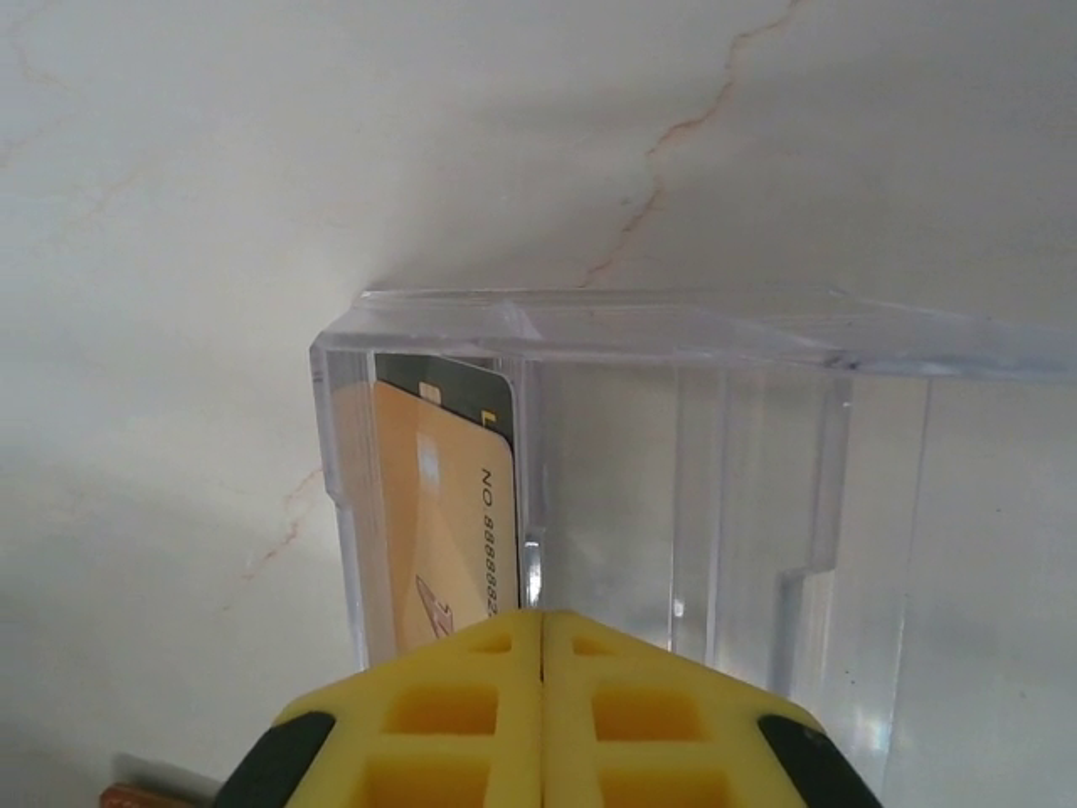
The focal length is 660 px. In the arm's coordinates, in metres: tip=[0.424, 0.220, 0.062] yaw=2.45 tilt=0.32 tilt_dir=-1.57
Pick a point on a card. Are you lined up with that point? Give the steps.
Card: at (446, 463)
Where the gripper would land: (589, 521)
Offset right in the image ≈ -0.019 m
Offset up in the image ≈ 0.021 m
Image right, in the arm's axes = (cos(yaw), sin(yaw)) = (cos(2.45), sin(2.45)) = (-0.770, 0.638)
Image up, in the arm's axes = (-sin(yaw), cos(yaw)) = (-0.638, -0.770)
Move = offset right × image right + offset up × image up = -0.019 × (-0.770, 0.638) + 0.021 × (-0.638, -0.770) = (0.001, -0.028) m
Goal = tip + move = (0.424, 0.220) + (0.001, -0.028) = (0.425, 0.192) m
Distance to move = √(0.001² + (-0.028)²) = 0.028 m
Lined up (within 0.02 m)? 0.028 ≥ 0.02, so no
